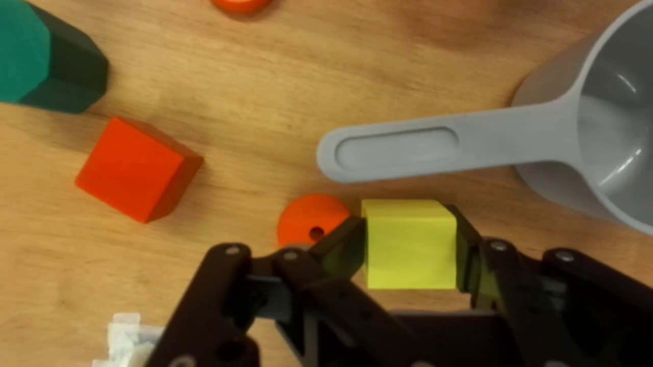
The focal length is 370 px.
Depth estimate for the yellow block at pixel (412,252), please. The yellow block at pixel (412,252) sits about 14.8 centimetres away.
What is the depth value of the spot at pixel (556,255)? About 11.9 centimetres from the camera.
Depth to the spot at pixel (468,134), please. Looks like 12.3 centimetres.
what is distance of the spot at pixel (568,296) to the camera Its depth is about 11.4 centimetres.
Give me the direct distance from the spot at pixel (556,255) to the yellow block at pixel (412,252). 4.9 centimetres or so.
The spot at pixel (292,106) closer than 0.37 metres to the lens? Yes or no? yes
